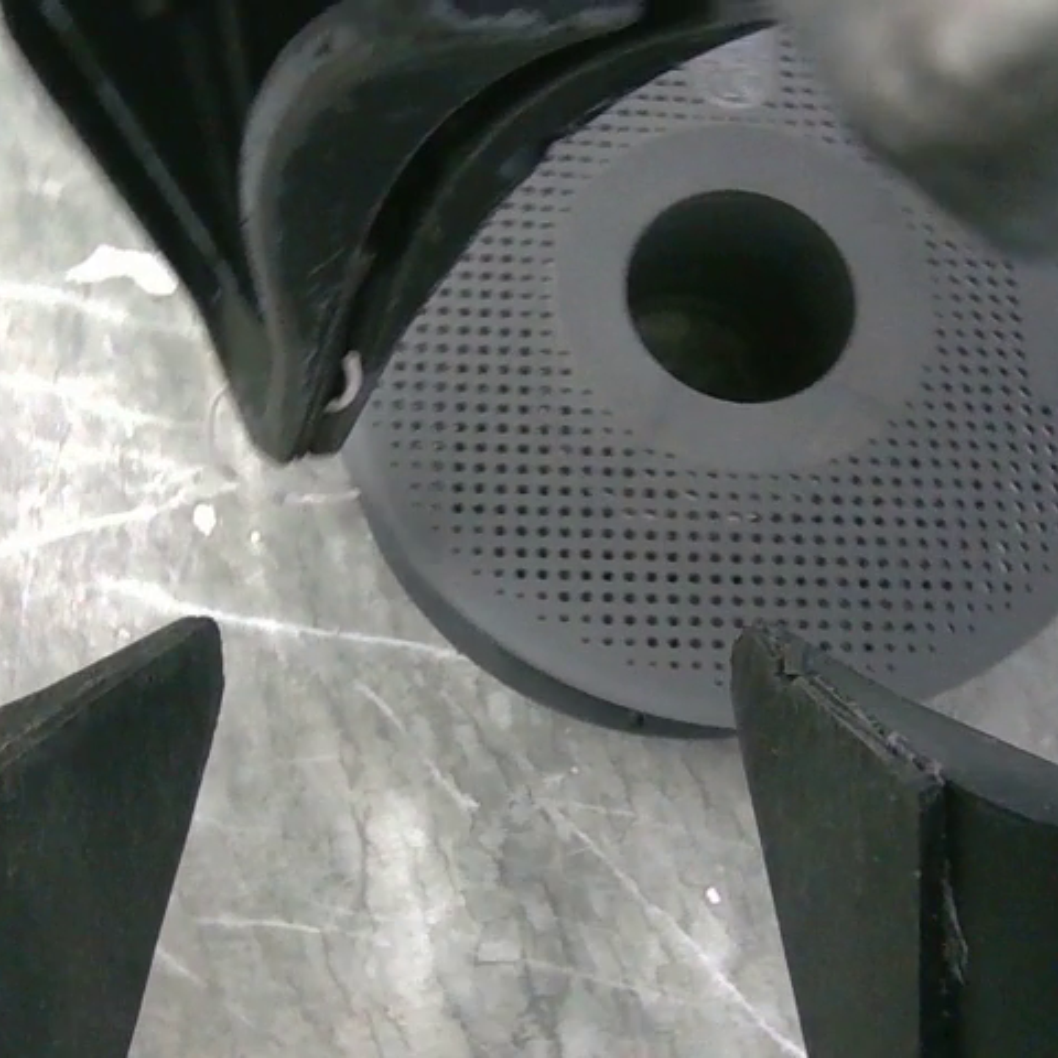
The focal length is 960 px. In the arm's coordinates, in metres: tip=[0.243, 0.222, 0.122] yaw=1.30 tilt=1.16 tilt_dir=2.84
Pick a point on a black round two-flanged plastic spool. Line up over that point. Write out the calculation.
Black round two-flanged plastic spool: at (746, 408)
Going straight down, the gripper lands at: (466, 712)
Gap right in the image ≈ 0.061 m
Gap up in the image ≈ 0.061 m
Image right, in the arm's axes = (cos(yaw), sin(yaw)) = (cos(1.30), sin(1.30)) = (0.267, 0.964)
Image up, in the arm's axes = (-sin(yaw), cos(yaw)) = (-0.964, 0.267)
Move = gap right * image right + gap up * image up = 0.061 * (0.267, 0.964) + 0.061 * (-0.964, 0.267) = (-0.043, 0.075) m
Target = tip + move = (0.243, 0.222) + (-0.043, 0.075) = (0.200, 0.297) m
Distance to move = sqrt((-0.043)^2 + 0.075^2) = 0.086 m
Lined up to begin with (within 0.02 m)? 0.086 >= 0.02, so no
